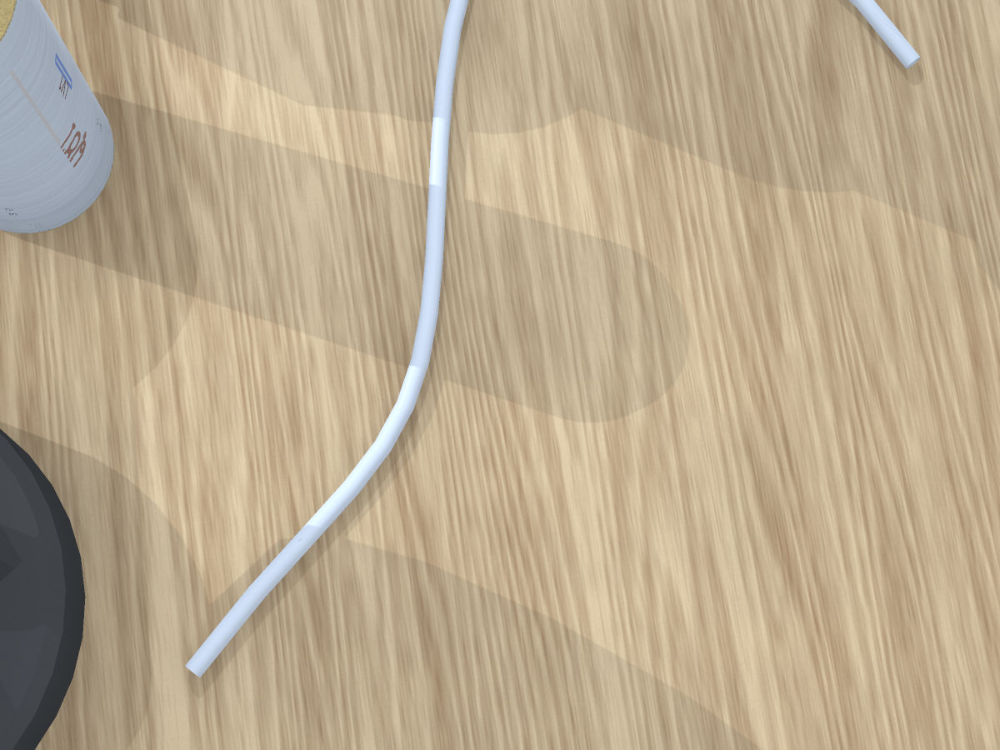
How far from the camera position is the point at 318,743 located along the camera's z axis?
1.776 feet

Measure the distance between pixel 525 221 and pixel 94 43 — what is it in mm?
151

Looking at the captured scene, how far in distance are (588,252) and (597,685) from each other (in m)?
0.136

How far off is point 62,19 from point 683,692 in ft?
0.957

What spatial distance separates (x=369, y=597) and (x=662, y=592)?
8.9cm

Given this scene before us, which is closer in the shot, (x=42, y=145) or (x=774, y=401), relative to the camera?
(x=42, y=145)

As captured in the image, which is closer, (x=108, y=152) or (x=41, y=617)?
(x=41, y=617)

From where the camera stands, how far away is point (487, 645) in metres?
0.548

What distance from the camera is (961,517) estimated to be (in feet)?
1.831

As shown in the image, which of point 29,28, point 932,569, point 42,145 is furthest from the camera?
point 932,569

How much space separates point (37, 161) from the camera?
20.26 inches

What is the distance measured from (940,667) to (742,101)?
0.621 ft

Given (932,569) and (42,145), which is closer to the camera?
(42,145)

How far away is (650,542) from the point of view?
0.555 m

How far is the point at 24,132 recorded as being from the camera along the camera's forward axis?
1.622 ft

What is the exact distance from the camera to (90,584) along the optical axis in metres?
0.550

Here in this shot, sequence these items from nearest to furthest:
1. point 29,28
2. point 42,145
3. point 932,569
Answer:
point 29,28 → point 42,145 → point 932,569

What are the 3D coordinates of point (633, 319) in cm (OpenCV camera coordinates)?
(4.2, -1.7, 56.9)

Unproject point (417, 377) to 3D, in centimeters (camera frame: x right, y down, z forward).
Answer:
(-2.5, 0.1, 55.9)

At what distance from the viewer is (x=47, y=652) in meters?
0.512

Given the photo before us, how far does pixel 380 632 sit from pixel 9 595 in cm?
11.0

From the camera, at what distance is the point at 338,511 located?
551 millimetres

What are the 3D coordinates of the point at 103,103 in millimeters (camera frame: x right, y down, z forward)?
(-127, -87, 581)
